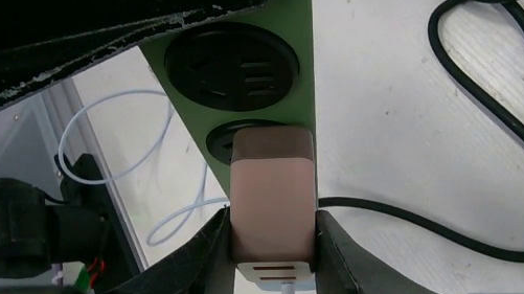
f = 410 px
The round outlet at (x=230, y=66) is approximately 0.035 metres in width.
The camera is separated from the round outlet at (x=230, y=66) by 0.107 metres.
